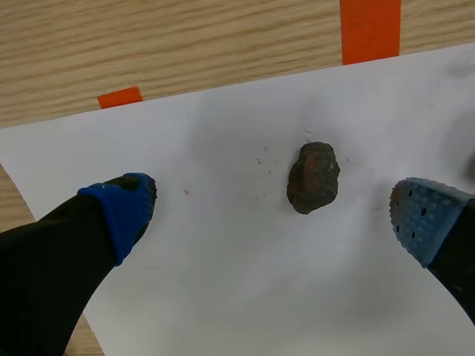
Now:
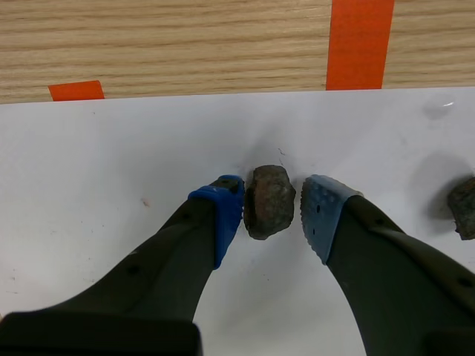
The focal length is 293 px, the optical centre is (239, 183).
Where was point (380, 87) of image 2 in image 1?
[397, 54]
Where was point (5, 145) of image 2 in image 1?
[67, 152]
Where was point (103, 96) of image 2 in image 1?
[142, 99]
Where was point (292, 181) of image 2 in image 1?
moved
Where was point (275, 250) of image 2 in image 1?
[311, 226]
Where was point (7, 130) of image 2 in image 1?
[68, 139]
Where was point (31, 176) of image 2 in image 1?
[89, 177]
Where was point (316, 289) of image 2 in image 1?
[356, 263]
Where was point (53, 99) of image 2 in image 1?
[101, 107]
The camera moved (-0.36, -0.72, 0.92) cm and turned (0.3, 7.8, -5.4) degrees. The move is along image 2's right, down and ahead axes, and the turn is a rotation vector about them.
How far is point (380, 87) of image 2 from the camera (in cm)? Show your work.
Match in image 1: (397, 54)
Lens distortion: small
Corrected for the turn = (397, 54) rotated by (-0.3, -7.8, 5.4) degrees = (359, 76)
Disparity in x = 359 − 380 = -21 px
Pixels from centre = 359 − 239 = 120 px
Depth = (focal length × move right − pixels from centre × move ahead) / disparity = (293 × (-0.36) − 120 × 0.92) / (-21) = (-105.48 − 110.4) / (-21) = -215.88 / (-21) = 10.3 cm
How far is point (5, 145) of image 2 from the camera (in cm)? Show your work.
Match in image 1: (67, 152)
Lens distortion: small
Corrected for the turn = (67, 152) rotated by (-0.3, -7.8, 5.4) degrees = (13, 131)
Disparity in y = 131 − 145 = -14 px
Pixels from centre = 131 − 183 = -52 px
Depth = (focal length × move down − pixels from centre × move ahead) / disparity = (293 × (-0.72) − (-52) × 0.92) / (-14) = (-210.96 − (-47.84)) / (-14) = -163.12 / (-14) = 11.7 cm
